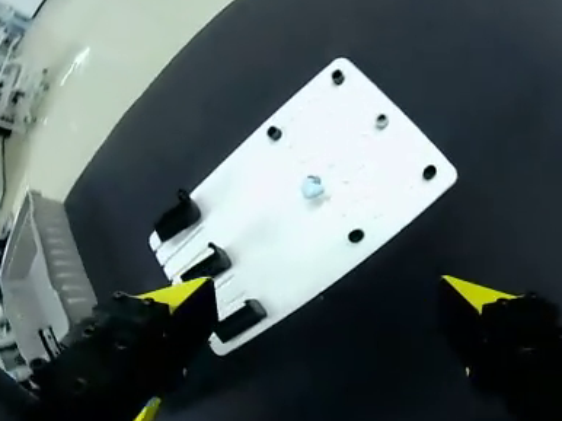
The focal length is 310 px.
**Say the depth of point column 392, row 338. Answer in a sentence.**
From the viewpoint of this photo, point column 392, row 338 is 23.8 cm away.

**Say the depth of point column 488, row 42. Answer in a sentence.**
From the viewpoint of this photo, point column 488, row 42 is 21.3 cm away.

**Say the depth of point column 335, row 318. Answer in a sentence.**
From the viewpoint of this photo, point column 335, row 318 is 25.9 cm away.

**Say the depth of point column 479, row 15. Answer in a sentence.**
From the viewpoint of this photo, point column 479, row 15 is 21.6 cm away.

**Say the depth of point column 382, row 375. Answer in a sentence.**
From the viewpoint of this photo, point column 382, row 375 is 23.9 cm away.

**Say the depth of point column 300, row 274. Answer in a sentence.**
From the viewpoint of this photo, point column 300, row 274 is 27.1 cm away.

